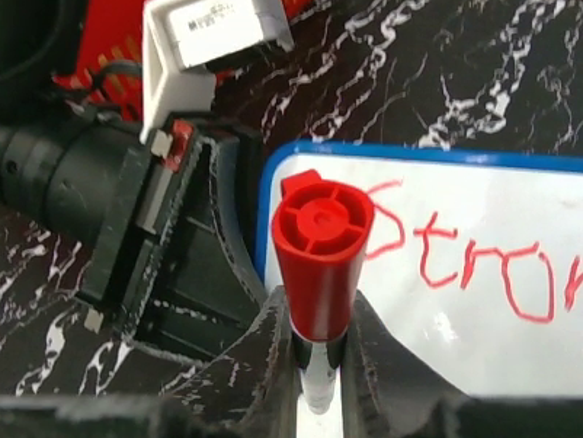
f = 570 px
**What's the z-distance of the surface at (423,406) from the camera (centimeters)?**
~7.3cm

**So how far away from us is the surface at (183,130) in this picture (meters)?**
~0.229m

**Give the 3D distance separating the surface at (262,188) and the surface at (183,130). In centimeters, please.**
~5.0cm

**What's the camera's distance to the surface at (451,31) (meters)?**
~0.562m

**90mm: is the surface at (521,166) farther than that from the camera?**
Yes

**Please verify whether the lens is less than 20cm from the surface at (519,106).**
No

